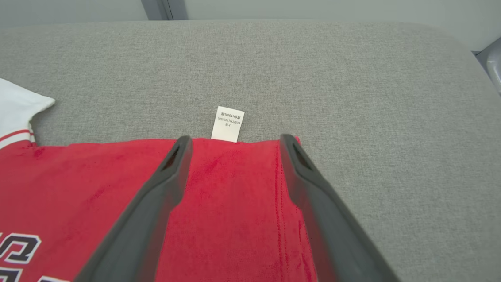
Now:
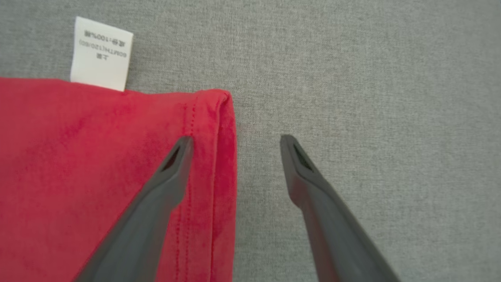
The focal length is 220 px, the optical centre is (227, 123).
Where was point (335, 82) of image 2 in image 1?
[357, 126]
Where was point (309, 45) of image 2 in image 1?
[336, 106]
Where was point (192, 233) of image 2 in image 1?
[286, 222]
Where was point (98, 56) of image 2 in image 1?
[226, 124]
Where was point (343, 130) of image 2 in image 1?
[369, 155]
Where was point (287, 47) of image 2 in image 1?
[323, 108]
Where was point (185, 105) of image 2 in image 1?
[271, 147]
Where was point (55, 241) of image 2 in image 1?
[207, 231]
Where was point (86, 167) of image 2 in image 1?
[219, 186]
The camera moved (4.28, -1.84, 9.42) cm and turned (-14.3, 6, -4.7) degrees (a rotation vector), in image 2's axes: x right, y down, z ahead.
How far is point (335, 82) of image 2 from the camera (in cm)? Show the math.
Same point in image 1: (357, 126)
Lens distortion: small
Without the rotation = (357, 126) rotated by (14.3, -6, 4.7) degrees = (332, 81)
Shift in x = 332 - 335 = -3 px, too small to triangulate
Depth ≈ 14.5 cm
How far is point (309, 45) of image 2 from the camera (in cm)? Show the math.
Same point in image 1: (336, 106)
Lens distortion: small
Without the rotation = (336, 106) rotated by (14.3, -6, 4.7) degrees = (316, 59)
Shift in y = 59 - 45 = 14 px
Pixels from centre = 59 - 123 = -64 px
Depth = (focal length · move down - pixels from centre · move ahead) / shift = (220 · (-1.84) - (-64) · 9.42) / 14 = (-404.8 - (-602.88)) / 14 = 198.08 / 14 = 14.1 cm
